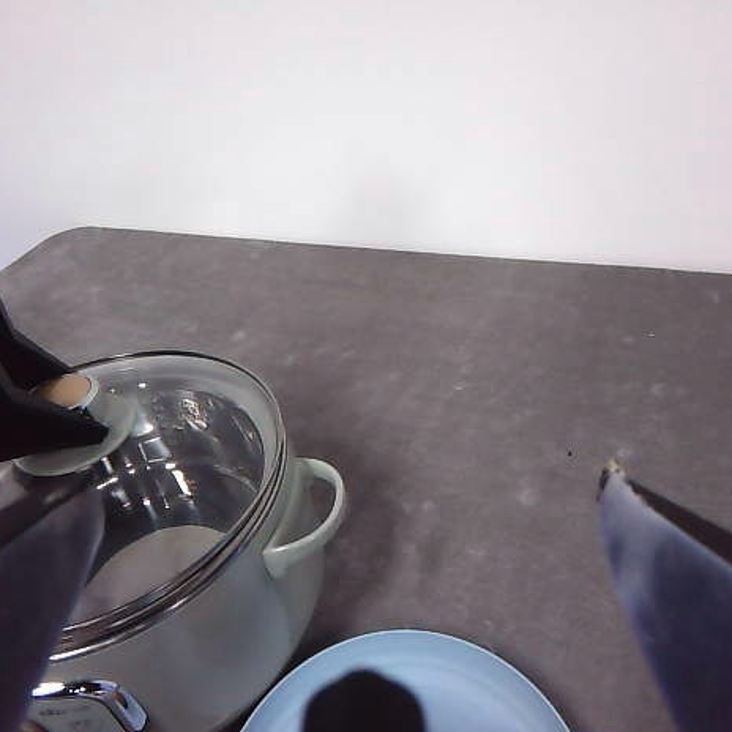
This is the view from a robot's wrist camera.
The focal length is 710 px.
What forward advance puts the fingertips level with the lid near (186, 463)?
Answer: 13.6in
Based on this wrist cam shot, is the plate near (467, 688) left of where the TCP is now? Write 1 for yes and 0 for no.
Answer: 0
How far past the fingertips, in the pointing direction, is the plate near (467, 688)?
Answer: 8.1in
Based on this wrist cam shot, is the lid near (186, 463) left of where the TCP is now? Write 1 for yes and 0 for no.
Answer: 1
